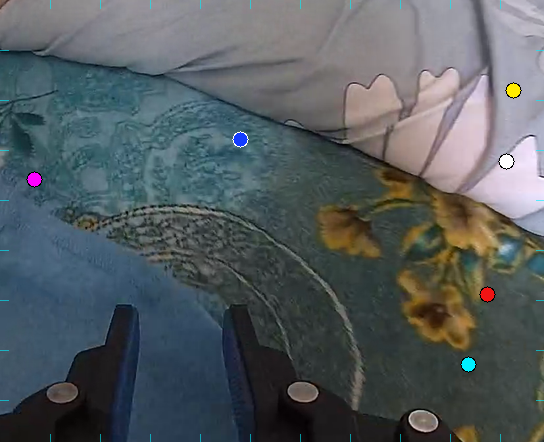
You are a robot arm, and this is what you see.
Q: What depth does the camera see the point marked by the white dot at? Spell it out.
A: seventeen centimetres
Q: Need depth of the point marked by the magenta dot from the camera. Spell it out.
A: seventeen centimetres
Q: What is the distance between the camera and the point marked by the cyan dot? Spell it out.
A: fifteen centimetres
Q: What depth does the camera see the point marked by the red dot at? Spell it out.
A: seventeen centimetres
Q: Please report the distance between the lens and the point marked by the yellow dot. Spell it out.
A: eighteen centimetres
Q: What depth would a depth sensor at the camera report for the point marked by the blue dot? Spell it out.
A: twenty centimetres
